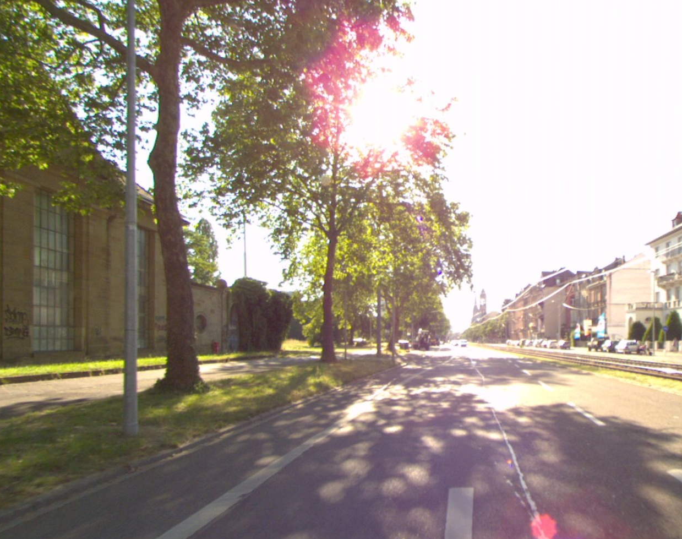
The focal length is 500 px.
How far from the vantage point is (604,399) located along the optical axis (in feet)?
35.3

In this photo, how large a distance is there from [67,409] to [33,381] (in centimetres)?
549

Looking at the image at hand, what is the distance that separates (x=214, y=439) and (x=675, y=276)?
66.5 m

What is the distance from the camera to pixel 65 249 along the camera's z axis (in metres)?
24.2

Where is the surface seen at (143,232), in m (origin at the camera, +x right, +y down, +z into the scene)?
(-9.60, -1.63, 29.94)

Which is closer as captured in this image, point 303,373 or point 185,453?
point 185,453

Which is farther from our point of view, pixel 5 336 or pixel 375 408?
pixel 5 336

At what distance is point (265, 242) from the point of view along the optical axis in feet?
96.2

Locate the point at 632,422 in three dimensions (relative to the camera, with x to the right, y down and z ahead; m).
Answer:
(5.30, 2.73, 7.93)

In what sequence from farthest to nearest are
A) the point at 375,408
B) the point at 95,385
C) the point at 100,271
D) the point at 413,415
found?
the point at 100,271 → the point at 95,385 → the point at 375,408 → the point at 413,415

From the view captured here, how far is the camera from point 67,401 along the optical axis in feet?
44.5

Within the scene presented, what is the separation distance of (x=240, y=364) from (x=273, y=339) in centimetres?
1814

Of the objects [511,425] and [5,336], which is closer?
[511,425]

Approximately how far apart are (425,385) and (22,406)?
1065 cm

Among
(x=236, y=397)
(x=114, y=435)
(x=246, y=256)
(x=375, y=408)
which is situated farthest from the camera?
(x=246, y=256)

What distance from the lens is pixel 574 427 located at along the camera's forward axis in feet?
25.7

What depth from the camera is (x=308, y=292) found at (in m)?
52.5

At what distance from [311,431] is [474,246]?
157ft

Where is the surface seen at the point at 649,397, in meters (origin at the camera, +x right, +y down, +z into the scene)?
(7.59, 3.09, 10.71)

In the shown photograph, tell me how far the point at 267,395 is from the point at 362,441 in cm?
610

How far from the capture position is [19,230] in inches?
844

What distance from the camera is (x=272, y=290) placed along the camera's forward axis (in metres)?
45.8

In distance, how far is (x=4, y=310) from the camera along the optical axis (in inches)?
807
